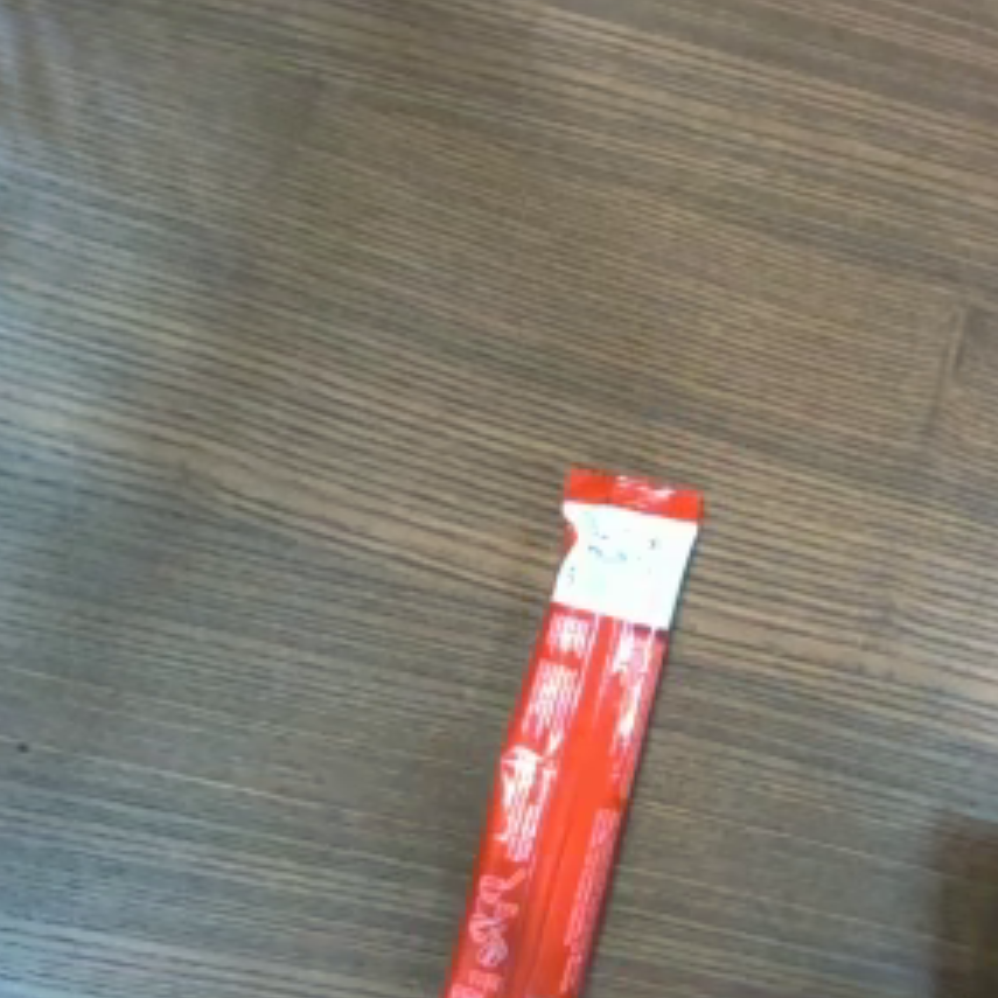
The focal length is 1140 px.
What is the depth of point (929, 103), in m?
0.282
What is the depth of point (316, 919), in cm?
24.6
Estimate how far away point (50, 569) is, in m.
0.245
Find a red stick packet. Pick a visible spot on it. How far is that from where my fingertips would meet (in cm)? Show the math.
Where the fingertips would meet: pixel (512, 881), depth ≈ 9.5 cm
Red stick packet: pixel (635, 523), depth ≈ 25.3 cm
Ahead = object depth − fingertip depth = 25.3 − 9.5 = 15.8 cm
Right of the fingertips ≈ 2.6 cm
Down from the fingertips ≈ -2.4 cm
Straight-line distance = √(ahead² + right² + down²) = √(15.8² + 2.6² + (-2.4)²) = 16.2 cm
